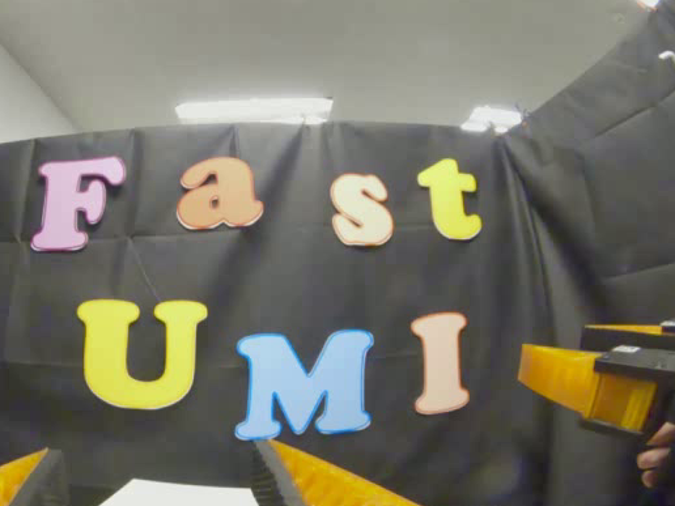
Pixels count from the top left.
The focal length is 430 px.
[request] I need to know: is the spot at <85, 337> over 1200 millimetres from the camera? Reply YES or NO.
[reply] NO
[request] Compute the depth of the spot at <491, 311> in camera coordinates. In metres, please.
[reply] Looks like 1.191 metres.
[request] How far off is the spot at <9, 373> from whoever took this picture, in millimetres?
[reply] Maybe 775 millimetres.
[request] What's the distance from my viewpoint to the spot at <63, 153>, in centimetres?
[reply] Around 107.3 centimetres.
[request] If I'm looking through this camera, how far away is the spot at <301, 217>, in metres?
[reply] Maybe 1.165 metres.
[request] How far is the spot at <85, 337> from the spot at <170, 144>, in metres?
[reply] They're about 0.710 metres apart.
